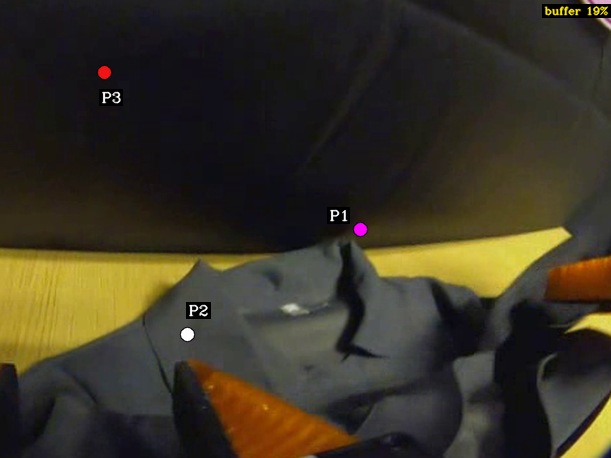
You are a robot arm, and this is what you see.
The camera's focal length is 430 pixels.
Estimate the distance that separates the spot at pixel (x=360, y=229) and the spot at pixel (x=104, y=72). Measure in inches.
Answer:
9.5
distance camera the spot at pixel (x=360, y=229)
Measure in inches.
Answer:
13.5
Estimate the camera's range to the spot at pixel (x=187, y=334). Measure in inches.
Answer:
10.0
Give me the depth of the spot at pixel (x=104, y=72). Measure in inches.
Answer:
6.0
